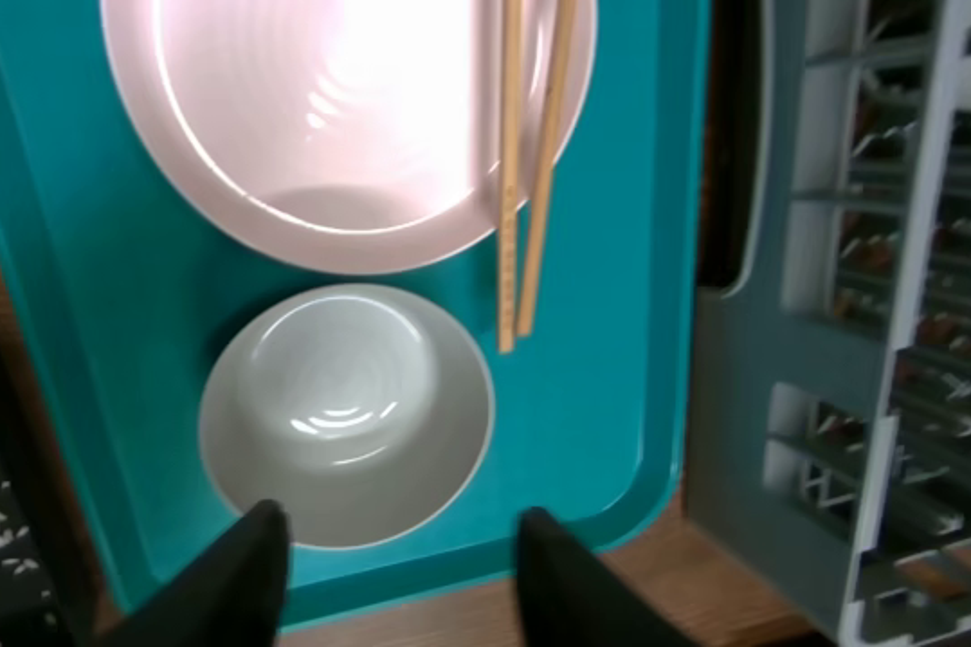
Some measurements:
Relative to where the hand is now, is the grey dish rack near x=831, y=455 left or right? The side of the gripper that the grey dish rack is on is the right.
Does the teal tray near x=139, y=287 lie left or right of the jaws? The lateral correction needed for the teal tray is to the left.
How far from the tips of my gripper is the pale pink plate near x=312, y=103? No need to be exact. The gap between the jaw tips and the pale pink plate is about 0.19 m.
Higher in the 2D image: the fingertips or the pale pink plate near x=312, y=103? In the 2D image, the pale pink plate near x=312, y=103 appears higher than the fingertips.
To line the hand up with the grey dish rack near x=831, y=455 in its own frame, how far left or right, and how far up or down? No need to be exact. Aligning the claw with the grey dish rack near x=831, y=455 in the gripper's own frame takes 0.19 m right and 0.09 m down.
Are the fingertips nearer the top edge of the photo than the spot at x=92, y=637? Yes.
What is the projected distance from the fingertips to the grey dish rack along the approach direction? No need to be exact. The along-axis distance from the fingertips to the grey dish rack works out to 0.14 m.
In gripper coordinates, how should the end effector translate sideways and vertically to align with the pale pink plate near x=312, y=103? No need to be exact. To center the pale pink plate near x=312, y=103 on the tool axis, the gripper moves 0.04 m left and 0.05 m up.
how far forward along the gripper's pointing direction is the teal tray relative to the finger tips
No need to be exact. Looking down the gripper's axis, the fingertips are behind the teal tray by 0.16 m.
